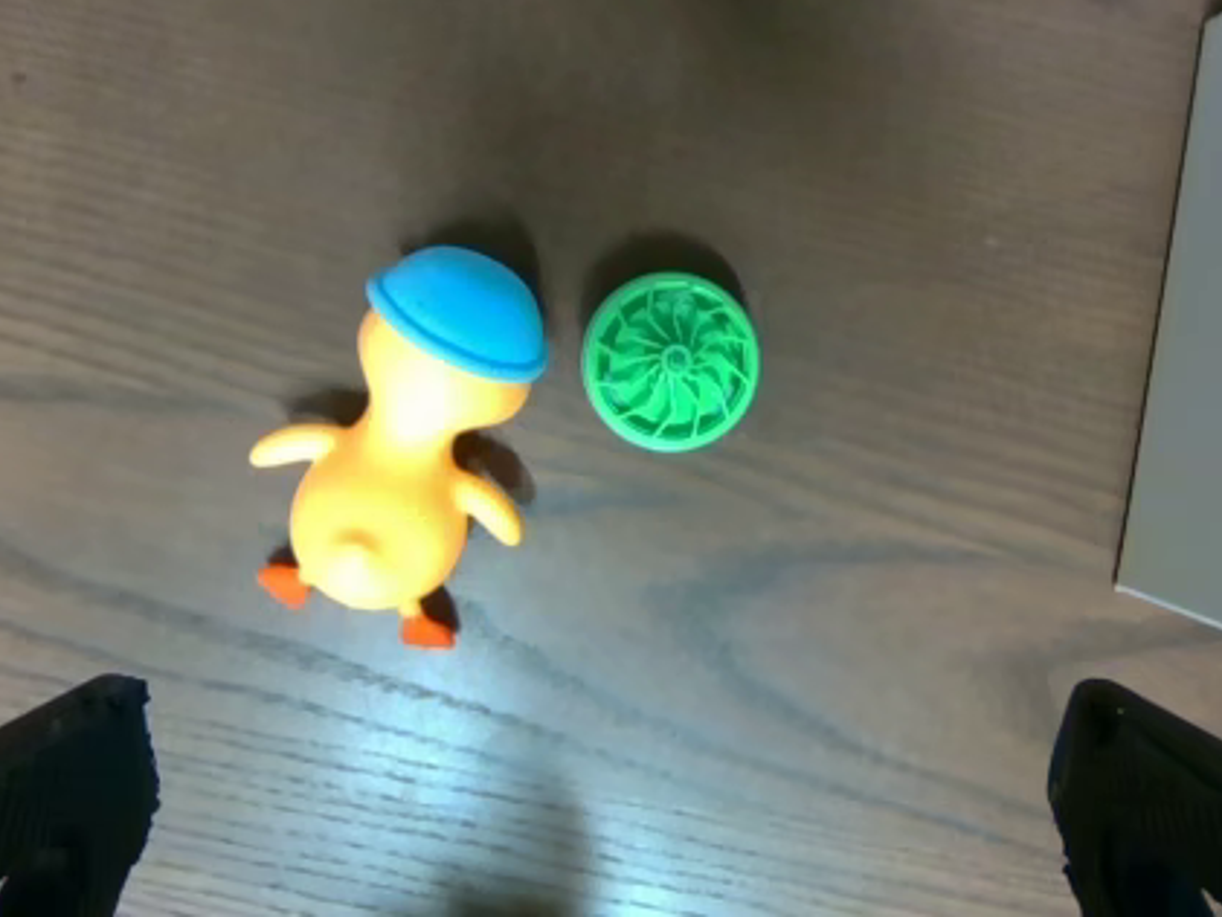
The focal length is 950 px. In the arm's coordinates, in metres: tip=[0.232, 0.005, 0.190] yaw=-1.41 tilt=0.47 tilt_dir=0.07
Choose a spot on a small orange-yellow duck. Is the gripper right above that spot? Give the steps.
Small orange-yellow duck: at (451, 335)
Spot straight below the gripper: (556, 510)
Offset right in the picture: about -0.029 m
Offset up in the picture: about 0.051 m
Picture right, in the arm's axes = (cos(yaw), sin(yaw)) = (cos(-1.41), sin(-1.41)) = (0.160, -0.987)
Picture up, in the arm's axes = (-sin(yaw), cos(yaw)) = (0.987, 0.160)
Move = offset right * picture right + offset up * picture up = -0.029 * (0.160, -0.987) + 0.051 * (0.987, 0.160) = (0.046, 0.037) m
Goal = tip + move = (0.232, 0.005) + (0.046, 0.037) = (0.278, 0.042) m
Length of the move = sqrt(0.046^2 + 0.037^2) = 0.059 m
Lined up (within 0.02 m)? 0.059 >= 0.02, so no
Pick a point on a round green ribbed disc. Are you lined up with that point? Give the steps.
Round green ribbed disc: at (671, 340)
Spot straight below the gripper: (556, 510)
Offset right in the picture: about 0.032 m
Offset up in the picture: about 0.053 m
Picture right, in the arm's axes = (cos(yaw), sin(yaw)) = (cos(-1.41), sin(-1.41)) = (0.160, -0.987)
Picture up, in the arm's axes = (-sin(yaw), cos(yaw)) = (0.987, 0.160)
Move = offset right * picture right + offset up * picture up = 0.032 * (0.160, -0.987) + 0.053 * (0.987, 0.160) = (0.057, -0.023) m
Goal = tip + move = (0.232, 0.005) + (0.057, -0.023) = (0.289, -0.018) m
Length of the move = sqrt(0.057^2 + (-0.023)^2) = 0.061 m
Lined up (within 0.02 m)? 0.061 >= 0.02, so no
